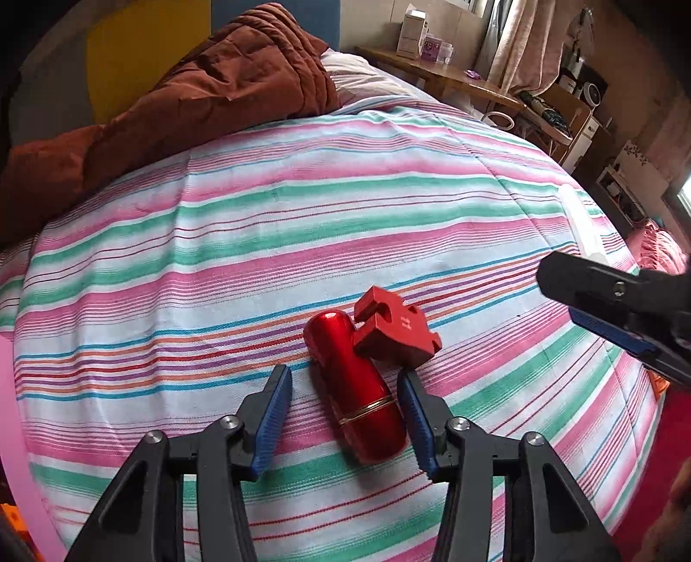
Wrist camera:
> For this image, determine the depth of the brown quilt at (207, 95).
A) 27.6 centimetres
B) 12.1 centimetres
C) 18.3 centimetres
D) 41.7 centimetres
C
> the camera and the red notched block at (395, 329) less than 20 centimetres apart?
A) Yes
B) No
A
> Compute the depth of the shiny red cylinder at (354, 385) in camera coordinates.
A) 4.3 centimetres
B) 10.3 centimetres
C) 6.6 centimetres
B
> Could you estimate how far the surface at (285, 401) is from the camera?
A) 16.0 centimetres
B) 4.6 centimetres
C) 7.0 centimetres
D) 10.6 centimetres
D
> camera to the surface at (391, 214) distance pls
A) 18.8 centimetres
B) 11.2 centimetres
A
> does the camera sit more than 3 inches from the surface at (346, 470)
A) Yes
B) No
A
